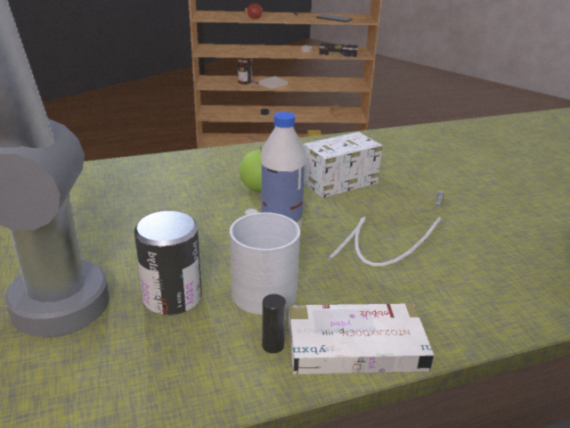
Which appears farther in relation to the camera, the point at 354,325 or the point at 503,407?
the point at 503,407

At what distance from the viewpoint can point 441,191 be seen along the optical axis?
0.958 meters

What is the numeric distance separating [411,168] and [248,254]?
52.2cm

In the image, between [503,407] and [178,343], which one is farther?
[503,407]

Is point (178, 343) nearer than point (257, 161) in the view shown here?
Yes

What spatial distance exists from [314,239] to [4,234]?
464 mm

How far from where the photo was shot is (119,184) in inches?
38.34

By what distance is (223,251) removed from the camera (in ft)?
2.642

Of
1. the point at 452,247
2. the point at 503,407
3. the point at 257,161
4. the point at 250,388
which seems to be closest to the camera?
the point at 250,388

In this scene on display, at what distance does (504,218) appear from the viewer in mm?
907

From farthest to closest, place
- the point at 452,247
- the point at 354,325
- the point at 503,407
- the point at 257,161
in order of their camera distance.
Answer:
the point at 503,407 > the point at 257,161 > the point at 452,247 > the point at 354,325

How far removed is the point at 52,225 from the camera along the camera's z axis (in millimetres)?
600

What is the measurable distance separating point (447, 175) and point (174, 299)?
603mm

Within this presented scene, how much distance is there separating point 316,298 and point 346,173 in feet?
0.991

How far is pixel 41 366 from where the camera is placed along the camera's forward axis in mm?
606

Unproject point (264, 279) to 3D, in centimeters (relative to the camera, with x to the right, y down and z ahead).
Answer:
(-2.5, 7.8, 66.1)

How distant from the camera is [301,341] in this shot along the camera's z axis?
613 millimetres

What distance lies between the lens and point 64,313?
632 millimetres

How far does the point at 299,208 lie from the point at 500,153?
1.714ft

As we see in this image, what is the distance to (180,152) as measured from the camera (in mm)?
1093

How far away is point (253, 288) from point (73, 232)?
218mm

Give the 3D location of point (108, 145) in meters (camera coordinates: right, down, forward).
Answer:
(-0.882, -0.340, 2.764)

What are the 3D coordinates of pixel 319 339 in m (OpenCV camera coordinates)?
(0.038, 0.139, 0.617)
